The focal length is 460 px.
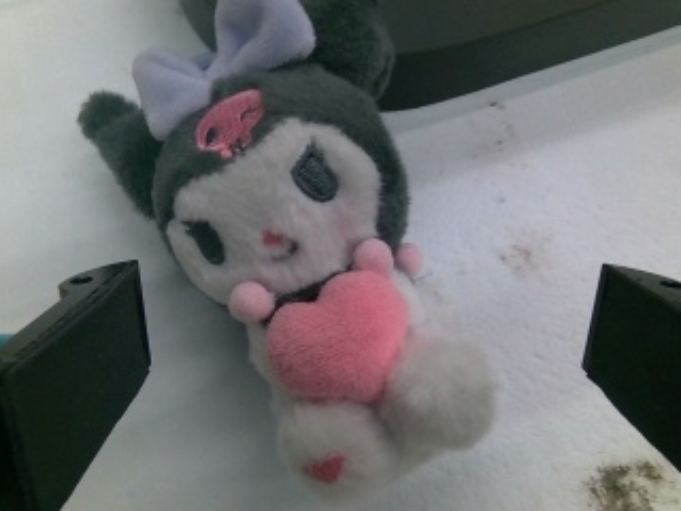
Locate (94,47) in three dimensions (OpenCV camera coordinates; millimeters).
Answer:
(-91, -77, 165)

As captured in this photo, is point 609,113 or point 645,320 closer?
point 645,320

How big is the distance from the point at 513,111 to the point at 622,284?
0.096 meters

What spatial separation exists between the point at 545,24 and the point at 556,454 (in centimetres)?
12.8

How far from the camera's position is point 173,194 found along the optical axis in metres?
0.103

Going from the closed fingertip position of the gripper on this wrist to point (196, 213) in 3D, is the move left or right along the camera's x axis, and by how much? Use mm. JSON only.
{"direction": "left", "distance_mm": 36}

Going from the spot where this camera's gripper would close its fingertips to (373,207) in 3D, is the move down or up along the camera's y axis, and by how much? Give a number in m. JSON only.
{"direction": "up", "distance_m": 0.018}

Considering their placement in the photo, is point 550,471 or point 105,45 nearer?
point 550,471

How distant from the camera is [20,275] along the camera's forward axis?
143 millimetres

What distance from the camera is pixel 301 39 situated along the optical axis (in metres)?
0.105

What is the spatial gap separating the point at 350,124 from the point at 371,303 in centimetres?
3.9

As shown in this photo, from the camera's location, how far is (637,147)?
0.538 ft

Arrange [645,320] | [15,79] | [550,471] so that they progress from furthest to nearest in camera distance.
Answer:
[15,79], [550,471], [645,320]

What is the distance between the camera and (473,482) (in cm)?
13.4

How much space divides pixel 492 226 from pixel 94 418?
0.415 ft

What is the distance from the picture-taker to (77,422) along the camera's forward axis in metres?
0.067

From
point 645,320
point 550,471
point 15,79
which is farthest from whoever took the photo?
point 15,79

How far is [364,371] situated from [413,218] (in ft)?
0.250

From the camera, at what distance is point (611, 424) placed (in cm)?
14.0

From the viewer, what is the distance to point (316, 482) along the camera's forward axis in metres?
0.091

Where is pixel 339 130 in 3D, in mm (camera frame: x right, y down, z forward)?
(0, -27, 99)

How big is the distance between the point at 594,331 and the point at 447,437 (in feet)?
0.124

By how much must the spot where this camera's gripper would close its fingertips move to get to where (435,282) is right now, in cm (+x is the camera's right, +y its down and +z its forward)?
(2.6, 0.1, 3.5)

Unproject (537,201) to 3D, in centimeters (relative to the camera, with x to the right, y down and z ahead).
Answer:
(6.6, -1.8, 15.7)

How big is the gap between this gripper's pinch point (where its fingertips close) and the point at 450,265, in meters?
0.048

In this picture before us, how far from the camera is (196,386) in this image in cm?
13.7

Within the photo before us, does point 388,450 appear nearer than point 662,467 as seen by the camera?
Yes
